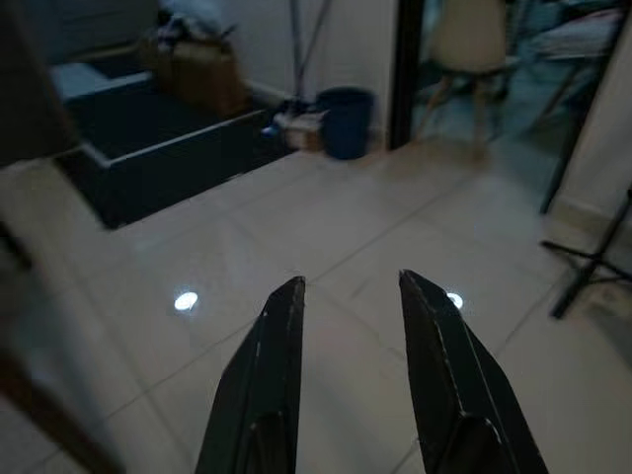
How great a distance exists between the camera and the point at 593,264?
3.705 feet

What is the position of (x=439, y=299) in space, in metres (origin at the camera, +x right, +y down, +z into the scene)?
(0.027, 0.014, 0.091)

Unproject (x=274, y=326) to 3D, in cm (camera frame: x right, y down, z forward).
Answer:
(-1.0, 1.9, 8.6)

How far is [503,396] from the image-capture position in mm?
71

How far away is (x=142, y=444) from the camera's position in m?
0.90

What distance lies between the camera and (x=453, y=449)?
0.07 m

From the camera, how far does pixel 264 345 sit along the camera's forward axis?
8.0cm

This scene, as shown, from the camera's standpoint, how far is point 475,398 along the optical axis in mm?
69

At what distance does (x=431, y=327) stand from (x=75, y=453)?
903mm

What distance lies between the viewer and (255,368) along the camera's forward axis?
7.5 cm

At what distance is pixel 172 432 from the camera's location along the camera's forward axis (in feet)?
2.99

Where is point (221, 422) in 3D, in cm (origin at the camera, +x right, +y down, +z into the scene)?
(-1.7, 3.2, 6.9)

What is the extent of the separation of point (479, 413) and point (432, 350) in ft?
0.05

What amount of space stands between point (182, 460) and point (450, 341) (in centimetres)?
97.3

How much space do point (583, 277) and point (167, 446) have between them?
3.790ft

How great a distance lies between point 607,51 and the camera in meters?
1.12
